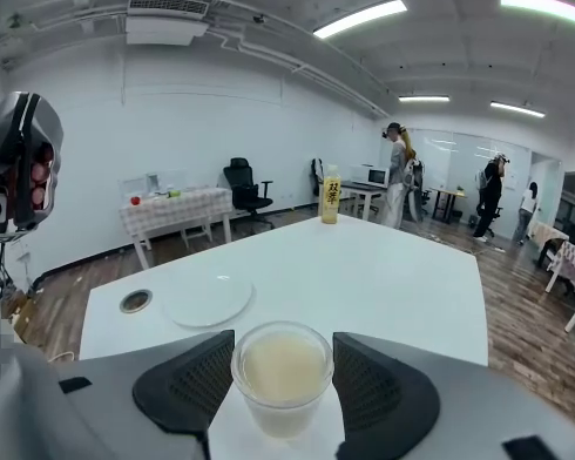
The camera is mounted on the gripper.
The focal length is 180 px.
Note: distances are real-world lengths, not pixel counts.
Query: How much is the distance from pixel [250, 149] to pixel [212, 225]?
Result: 1.41 m
Query: How much is the distance from pixel [180, 129] to pixel [265, 198]?
Result: 1.59 m
Query: How much is the distance from pixel [162, 147] to pixel [261, 99]?
Result: 1.76 m
Query: Along the viewing direction, how far away is pixel [261, 99]?
Result: 2.64 m
Query: What depth would a depth sensor at the camera report for pixel [162, 147]?
Result: 1.97 m
